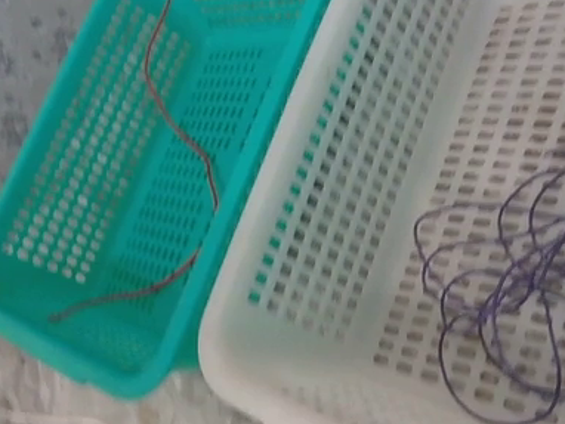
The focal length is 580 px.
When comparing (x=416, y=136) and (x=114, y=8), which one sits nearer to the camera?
(x=416, y=136)

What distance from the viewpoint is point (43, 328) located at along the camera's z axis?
1.263 ft

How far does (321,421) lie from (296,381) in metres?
0.047

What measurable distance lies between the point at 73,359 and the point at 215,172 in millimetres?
209

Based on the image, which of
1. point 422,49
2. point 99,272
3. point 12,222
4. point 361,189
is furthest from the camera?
point 99,272

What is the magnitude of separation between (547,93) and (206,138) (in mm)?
280

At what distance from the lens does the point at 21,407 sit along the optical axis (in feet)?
1.697

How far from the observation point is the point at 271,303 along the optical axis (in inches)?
12.20

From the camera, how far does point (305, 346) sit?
1.060 ft

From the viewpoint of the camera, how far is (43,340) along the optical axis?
35.9 cm

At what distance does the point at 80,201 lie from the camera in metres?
0.511

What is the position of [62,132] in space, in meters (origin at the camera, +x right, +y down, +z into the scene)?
(-0.189, -0.068, 0.498)

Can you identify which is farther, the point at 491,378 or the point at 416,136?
the point at 416,136

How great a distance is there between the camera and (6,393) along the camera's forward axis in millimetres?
538

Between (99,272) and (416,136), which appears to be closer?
(416,136)

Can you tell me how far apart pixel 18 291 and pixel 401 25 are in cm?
35.7

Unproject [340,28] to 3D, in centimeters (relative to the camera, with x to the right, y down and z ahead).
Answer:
(3.2, -10.2, 33.2)

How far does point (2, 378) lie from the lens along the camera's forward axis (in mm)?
551

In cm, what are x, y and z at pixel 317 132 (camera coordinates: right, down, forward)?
(1.9, -4.4, 32.4)

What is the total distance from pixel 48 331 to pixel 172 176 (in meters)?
0.192

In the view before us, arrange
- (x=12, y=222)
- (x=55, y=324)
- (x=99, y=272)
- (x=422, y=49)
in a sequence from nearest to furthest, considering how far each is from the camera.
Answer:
(x=422, y=49) < (x=55, y=324) < (x=12, y=222) < (x=99, y=272)

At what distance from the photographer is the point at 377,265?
1.172ft

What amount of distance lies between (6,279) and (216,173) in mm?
194
